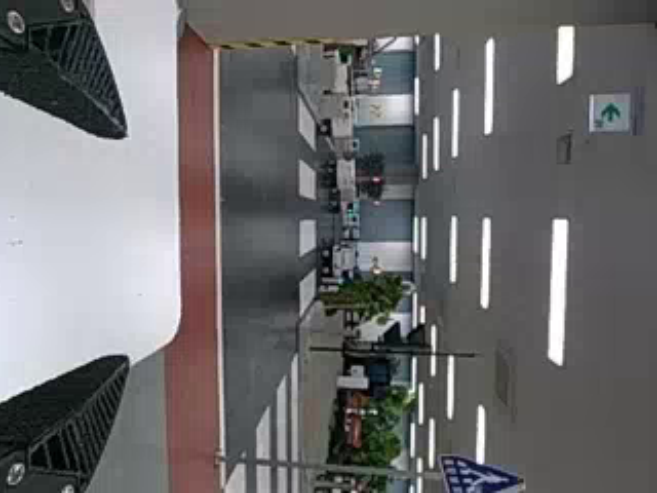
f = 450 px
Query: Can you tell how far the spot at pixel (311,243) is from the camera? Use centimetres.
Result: The camera is 803.7 centimetres from the spot at pixel (311,243).
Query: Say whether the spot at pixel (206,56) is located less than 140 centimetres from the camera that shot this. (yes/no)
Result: no
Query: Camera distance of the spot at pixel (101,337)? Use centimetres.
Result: Approximately 40.0 centimetres.
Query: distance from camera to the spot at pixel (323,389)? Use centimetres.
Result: About 889.1 centimetres from the camera.
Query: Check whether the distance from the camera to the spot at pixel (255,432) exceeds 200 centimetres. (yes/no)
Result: yes
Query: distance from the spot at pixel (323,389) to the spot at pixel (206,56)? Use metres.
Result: That's roughly 7.225 metres.
